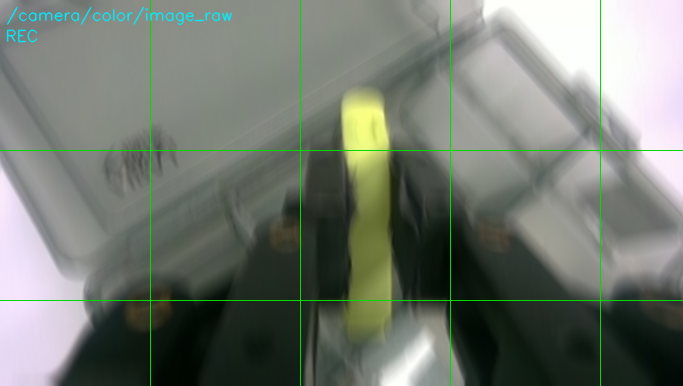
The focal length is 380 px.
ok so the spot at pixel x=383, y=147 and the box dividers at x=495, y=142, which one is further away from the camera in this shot The box dividers at x=495, y=142
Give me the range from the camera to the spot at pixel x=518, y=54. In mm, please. 171 mm
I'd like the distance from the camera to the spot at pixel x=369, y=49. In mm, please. 190 mm
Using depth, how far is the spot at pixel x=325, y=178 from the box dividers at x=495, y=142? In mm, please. 90 mm
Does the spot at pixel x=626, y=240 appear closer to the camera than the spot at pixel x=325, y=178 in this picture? No
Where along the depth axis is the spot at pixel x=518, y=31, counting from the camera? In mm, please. 171 mm
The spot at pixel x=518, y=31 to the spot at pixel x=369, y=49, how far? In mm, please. 69 mm
